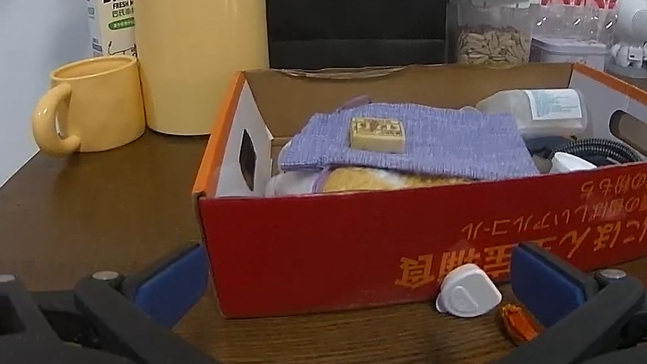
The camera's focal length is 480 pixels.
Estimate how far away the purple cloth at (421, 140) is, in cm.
29.9
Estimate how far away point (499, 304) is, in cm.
22.9
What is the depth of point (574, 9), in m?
0.668
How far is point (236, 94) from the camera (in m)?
0.338
